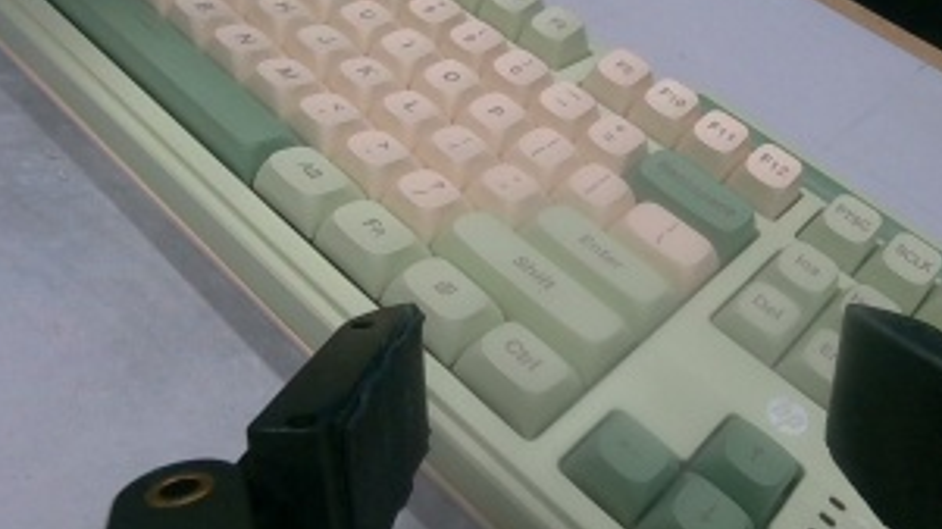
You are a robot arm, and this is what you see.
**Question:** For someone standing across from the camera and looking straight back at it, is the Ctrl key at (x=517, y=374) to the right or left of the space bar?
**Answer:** left

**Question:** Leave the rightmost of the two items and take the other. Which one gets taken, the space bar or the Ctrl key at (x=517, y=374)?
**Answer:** the space bar

